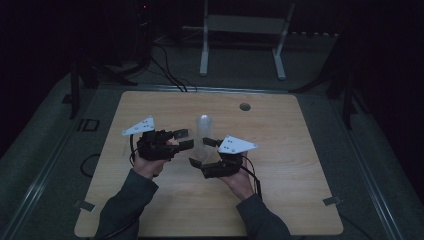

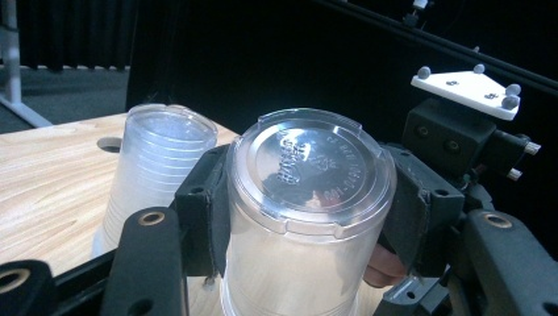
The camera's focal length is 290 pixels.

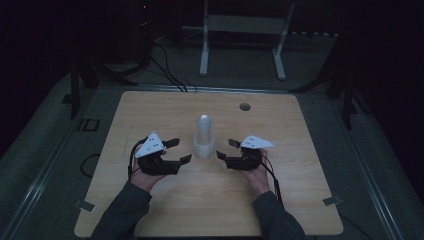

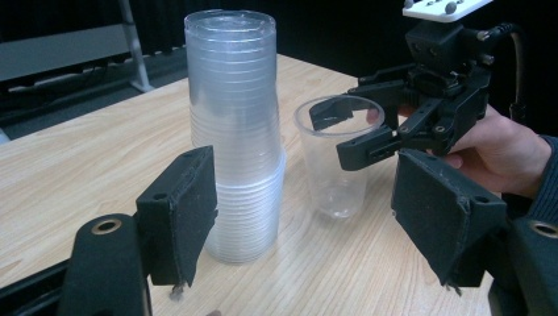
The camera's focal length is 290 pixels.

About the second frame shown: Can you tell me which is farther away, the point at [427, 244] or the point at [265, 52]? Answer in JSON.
{"result": "point at [265, 52]"}
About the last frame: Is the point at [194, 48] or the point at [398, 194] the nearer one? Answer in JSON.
{"result": "point at [398, 194]"}
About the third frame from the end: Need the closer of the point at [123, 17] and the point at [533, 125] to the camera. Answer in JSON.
{"result": "point at [533, 125]"}
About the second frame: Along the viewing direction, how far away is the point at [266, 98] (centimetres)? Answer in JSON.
{"result_cm": 120}
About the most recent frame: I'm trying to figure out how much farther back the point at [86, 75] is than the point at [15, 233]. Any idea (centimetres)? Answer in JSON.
{"result_cm": 164}
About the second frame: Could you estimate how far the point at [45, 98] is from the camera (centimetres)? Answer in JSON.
{"result_cm": 164}
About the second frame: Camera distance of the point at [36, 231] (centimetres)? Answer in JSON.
{"result_cm": 28}
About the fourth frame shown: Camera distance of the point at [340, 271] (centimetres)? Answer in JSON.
{"result_cm": 24}
